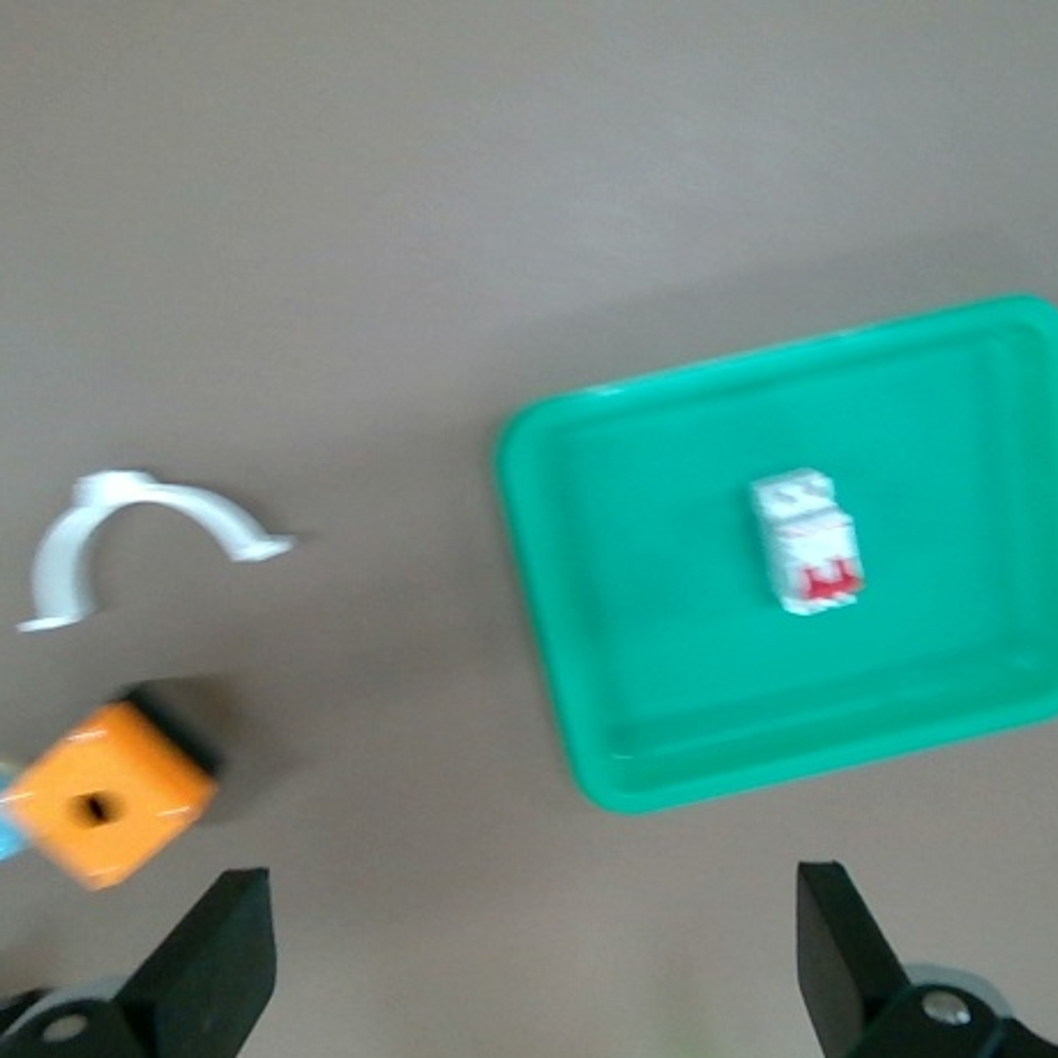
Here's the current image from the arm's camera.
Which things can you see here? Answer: A green tray, a white object with a red part, a white arched piece, an orange and black block, part of something blue, and two dark gripper fingers.
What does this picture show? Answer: A gripper's two dark fingers point toward a grey-brown surface holding a green tray with a small white and red object in it, with a white curved piece and an orange and black block off to the left.
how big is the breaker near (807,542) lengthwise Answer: close to 3.1in
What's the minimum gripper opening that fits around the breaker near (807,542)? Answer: It's about 2.1in across.
